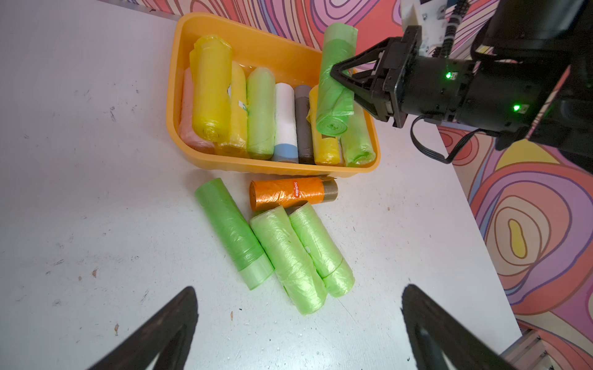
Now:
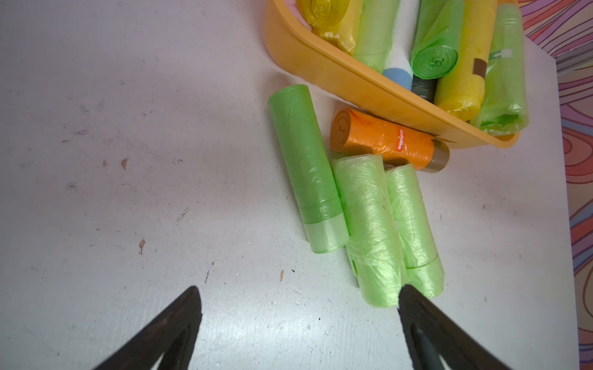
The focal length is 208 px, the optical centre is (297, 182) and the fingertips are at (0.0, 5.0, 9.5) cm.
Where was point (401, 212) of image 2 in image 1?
[308, 239]
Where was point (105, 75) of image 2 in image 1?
[71, 216]
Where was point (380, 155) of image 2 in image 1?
[281, 206]
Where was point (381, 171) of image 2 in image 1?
[283, 217]
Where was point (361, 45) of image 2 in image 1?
[251, 139]
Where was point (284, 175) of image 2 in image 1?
[219, 240]
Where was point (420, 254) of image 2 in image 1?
[328, 264]
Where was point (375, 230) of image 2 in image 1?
[287, 259]
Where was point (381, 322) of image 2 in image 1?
[323, 325]
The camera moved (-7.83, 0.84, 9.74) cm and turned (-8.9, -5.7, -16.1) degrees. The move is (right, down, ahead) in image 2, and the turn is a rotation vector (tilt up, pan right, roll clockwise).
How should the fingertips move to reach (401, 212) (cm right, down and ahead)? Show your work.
In image 1: (308, 239)
Lens distortion: small
Corrected for the turn = (308, 239) rotated by (8.9, 5.7, 16.1) degrees = (317, 210)
Parallax in x = 317 - 401 = -84 px
Pixels from centre = 317 - 297 = 20 px
Depth = (focal length * move right - pixels from centre * move ahead) / parallax = (208 * (-7.83) - 20 * 9.74) / (-84) = (-1628.64 - 194.8) / (-84) = -1823.44 / (-84) = 21.7 cm
Right of the camera = (x - centre x) * depth / focal length = (401 - 297) * 21.7 / 208 = 10.8 cm
Down from the camera = (y - centre y) * depth / focal length = (212 - 182) * 21.7 / 208 = 3.1 cm
Offset = (right, down, depth) - fingertips = (10.8, 3.1, 21.7) - (0.0, 5.0, 9.5) = (10.8, -1.9, 12.2) cm
Between the fingers? no
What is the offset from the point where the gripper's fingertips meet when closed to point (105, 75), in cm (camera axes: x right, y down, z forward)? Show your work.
In image 1: (71, 216)
Lens distortion: small, but non-square pixels can throw off triangulation
Estimated depth ~ 16.6 cm
Right of the camera ~ -15.4 cm
Down from the camera ~ -8.0 cm
Offset = (right, down, depth) - fingertips = (-15.4, -8.0, 16.6) - (0.0, 5.0, 9.5) = (-15.4, -13.0, 7.1) cm
Between the fingers? no
